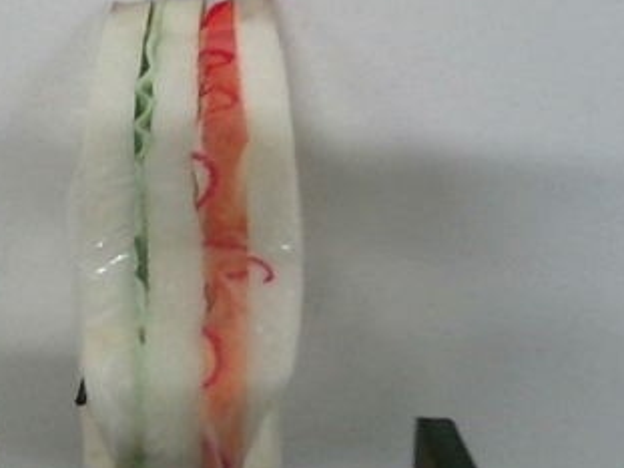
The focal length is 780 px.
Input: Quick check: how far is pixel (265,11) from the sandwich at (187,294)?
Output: 8.3 centimeters
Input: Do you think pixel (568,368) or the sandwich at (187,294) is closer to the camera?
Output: The sandwich at (187,294)
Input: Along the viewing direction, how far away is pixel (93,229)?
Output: 16.3 centimeters
